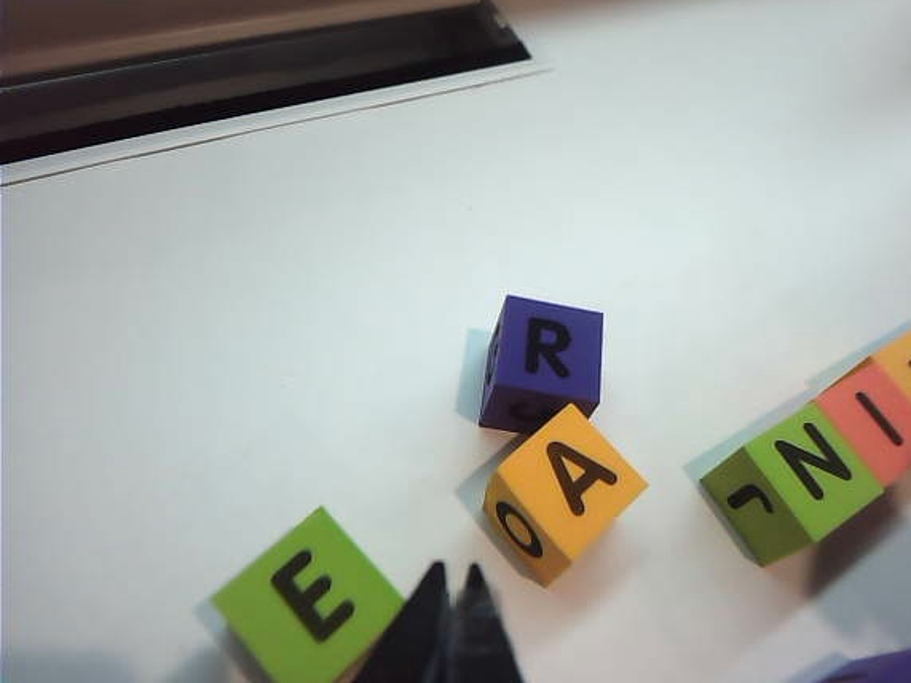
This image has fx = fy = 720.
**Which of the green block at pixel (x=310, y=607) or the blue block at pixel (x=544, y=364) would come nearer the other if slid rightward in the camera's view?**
The green block.

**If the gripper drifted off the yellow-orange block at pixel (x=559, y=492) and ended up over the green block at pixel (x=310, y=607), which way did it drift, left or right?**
Left.

